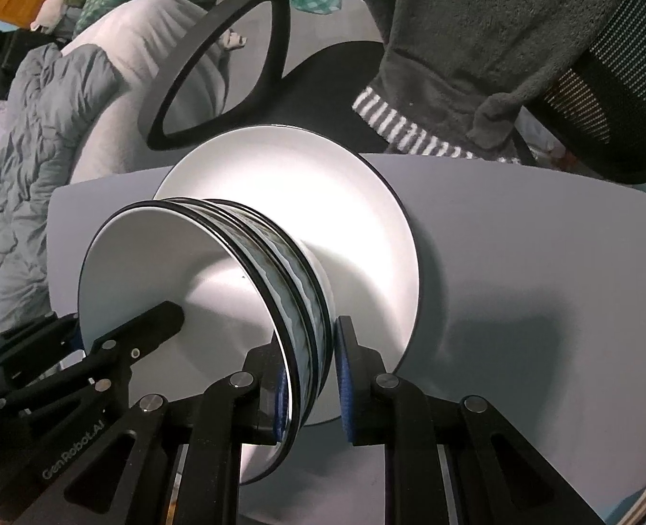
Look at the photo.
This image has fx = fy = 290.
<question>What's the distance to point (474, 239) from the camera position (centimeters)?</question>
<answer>16.4</answer>
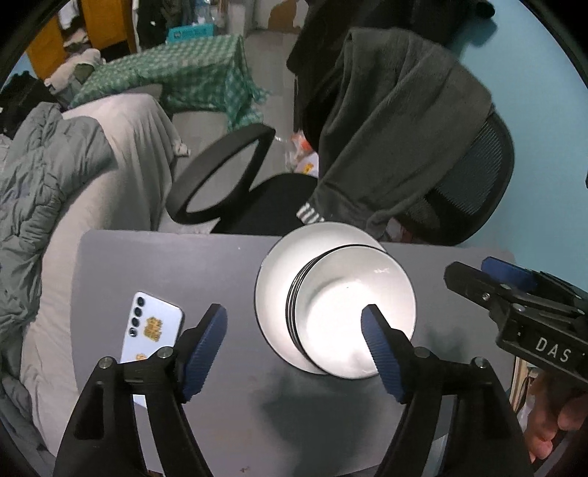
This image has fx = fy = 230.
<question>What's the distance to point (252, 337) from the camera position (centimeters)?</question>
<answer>25.4</answer>
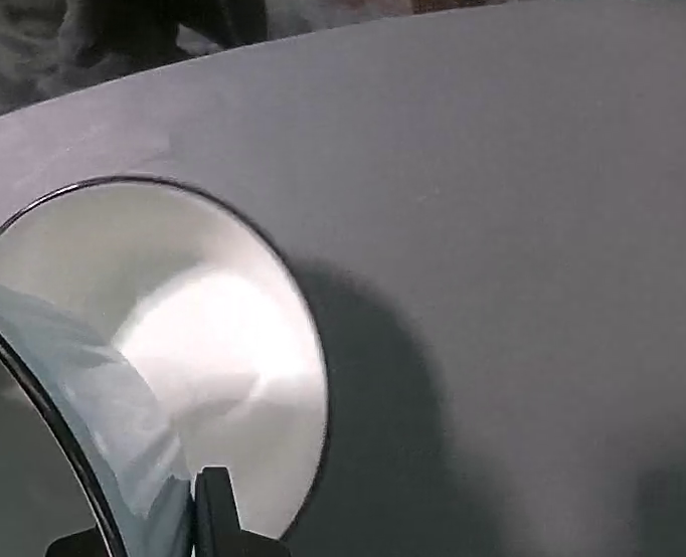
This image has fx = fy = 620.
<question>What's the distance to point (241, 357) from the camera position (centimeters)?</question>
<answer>18.6</answer>
